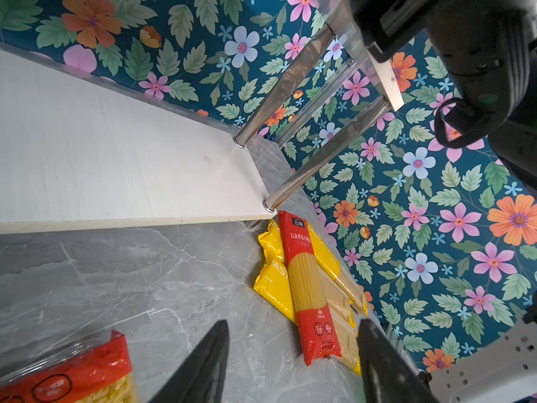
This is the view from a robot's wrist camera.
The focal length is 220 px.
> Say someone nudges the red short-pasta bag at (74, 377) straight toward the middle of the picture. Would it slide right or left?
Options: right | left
right
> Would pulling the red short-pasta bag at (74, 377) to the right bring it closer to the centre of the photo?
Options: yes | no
yes
